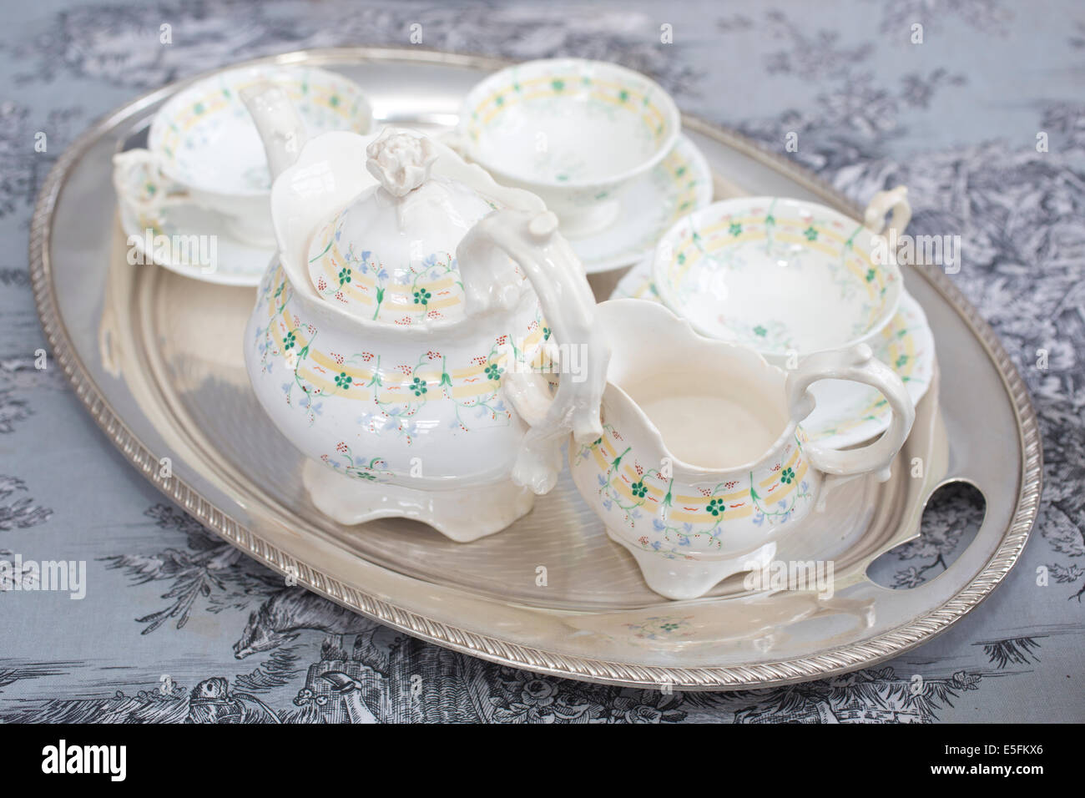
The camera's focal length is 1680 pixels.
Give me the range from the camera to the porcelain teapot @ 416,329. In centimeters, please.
63.8 cm.
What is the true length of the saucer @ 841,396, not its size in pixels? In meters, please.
0.148 m.
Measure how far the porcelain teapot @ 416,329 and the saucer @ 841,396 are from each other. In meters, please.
0.218 m.
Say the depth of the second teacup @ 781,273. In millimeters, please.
804 mm.
